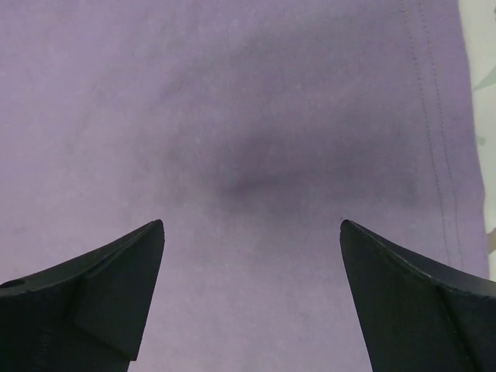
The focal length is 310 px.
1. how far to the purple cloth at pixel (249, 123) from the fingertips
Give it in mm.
56 millimetres.
